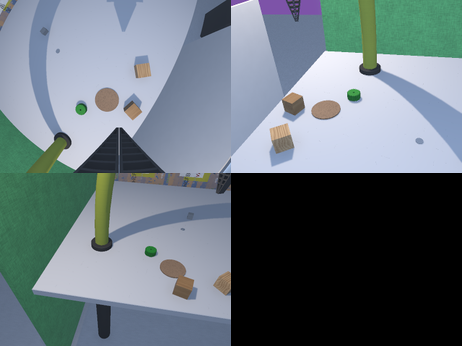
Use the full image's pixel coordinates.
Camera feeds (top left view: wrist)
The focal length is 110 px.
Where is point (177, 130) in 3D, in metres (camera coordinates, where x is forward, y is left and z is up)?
(0.610, -0.411, -0.291)

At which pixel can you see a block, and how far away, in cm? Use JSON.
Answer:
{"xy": [132, 110], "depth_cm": 38.9}

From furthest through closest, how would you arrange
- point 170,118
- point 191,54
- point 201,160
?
point 191,54 > point 170,118 > point 201,160

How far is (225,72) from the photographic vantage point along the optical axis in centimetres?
40.1

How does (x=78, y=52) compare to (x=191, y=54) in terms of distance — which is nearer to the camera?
(x=78, y=52)

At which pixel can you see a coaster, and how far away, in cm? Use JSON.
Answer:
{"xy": [107, 99], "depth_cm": 43.0}

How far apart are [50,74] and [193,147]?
783mm

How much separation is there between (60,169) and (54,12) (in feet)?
2.787

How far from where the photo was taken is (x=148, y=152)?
756 mm

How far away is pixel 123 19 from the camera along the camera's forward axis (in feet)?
1.330

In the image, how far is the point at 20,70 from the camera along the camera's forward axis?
16.72 inches

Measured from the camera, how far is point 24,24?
40.2 centimetres

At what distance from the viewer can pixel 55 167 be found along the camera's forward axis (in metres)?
0.448

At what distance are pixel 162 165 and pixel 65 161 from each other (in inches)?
22.91

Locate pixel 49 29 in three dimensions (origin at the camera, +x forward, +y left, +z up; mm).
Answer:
(409, 310, 268)

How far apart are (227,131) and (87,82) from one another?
0.647 m

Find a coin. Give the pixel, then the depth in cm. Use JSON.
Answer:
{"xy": [57, 50], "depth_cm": 41.6}

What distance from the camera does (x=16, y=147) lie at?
37.5 cm

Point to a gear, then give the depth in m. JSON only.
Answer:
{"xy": [81, 109], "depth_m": 0.415}

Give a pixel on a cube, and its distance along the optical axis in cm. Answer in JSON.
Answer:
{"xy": [142, 70], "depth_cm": 37.6}

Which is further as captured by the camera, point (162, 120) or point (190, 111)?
point (162, 120)

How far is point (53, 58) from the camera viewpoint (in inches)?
16.55
